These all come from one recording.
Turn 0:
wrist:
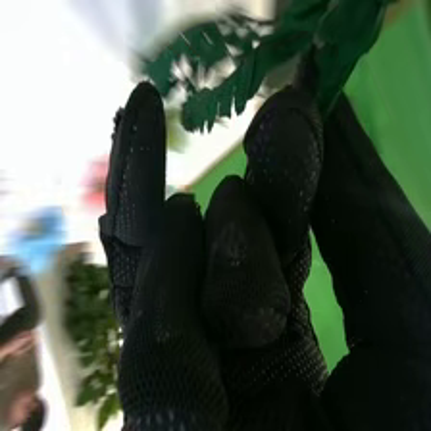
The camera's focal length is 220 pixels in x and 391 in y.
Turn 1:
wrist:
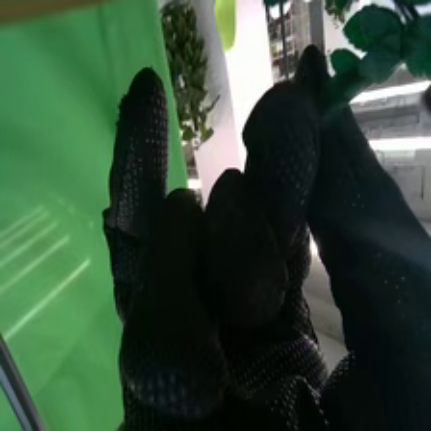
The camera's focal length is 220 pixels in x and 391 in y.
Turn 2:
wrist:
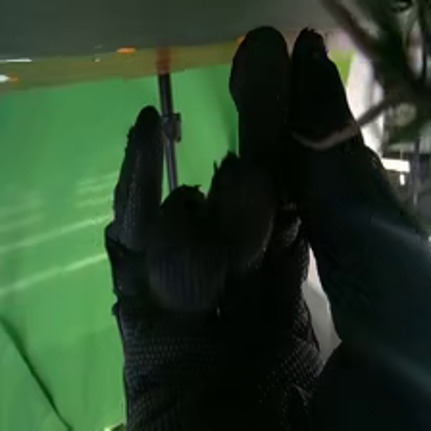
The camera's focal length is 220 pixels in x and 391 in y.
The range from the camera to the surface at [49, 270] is 1.043 m.
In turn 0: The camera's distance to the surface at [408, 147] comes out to 1.118 m.
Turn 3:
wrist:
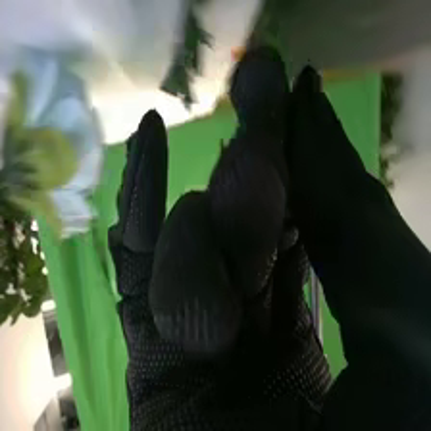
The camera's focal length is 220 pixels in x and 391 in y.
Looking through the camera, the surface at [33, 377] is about 2.681 m away.
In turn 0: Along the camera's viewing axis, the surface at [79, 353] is 2.379 m out.
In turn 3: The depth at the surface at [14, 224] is 2.207 m.
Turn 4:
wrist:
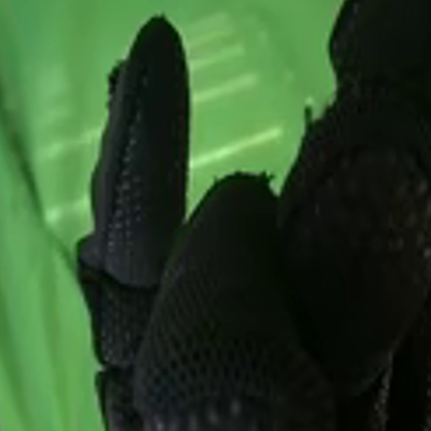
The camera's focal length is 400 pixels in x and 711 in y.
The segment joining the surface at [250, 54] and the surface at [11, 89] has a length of 0.669 m.
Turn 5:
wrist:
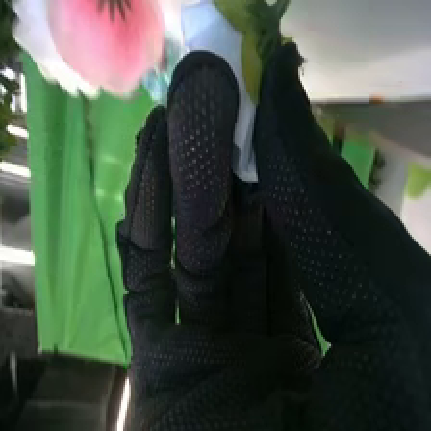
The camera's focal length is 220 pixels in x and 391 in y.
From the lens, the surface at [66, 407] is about 2.007 m away.
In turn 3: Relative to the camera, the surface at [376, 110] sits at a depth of 1.183 m.
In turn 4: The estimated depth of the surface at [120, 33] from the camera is 1.168 m.
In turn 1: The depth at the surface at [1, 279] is 0.755 m.
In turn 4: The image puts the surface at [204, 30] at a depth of 1.165 m.
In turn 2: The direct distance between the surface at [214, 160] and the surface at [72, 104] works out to 0.716 m.
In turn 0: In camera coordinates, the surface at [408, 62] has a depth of 1.105 m.
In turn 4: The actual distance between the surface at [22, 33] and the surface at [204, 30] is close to 0.492 m.
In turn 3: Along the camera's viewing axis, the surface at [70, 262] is 1.181 m out.
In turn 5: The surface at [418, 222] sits 2.111 m from the camera.
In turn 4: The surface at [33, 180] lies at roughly 1.262 m from the camera.
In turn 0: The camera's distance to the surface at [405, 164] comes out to 1.124 m.
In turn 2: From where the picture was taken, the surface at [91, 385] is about 1.190 m away.
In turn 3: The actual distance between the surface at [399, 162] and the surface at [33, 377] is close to 4.456 m.
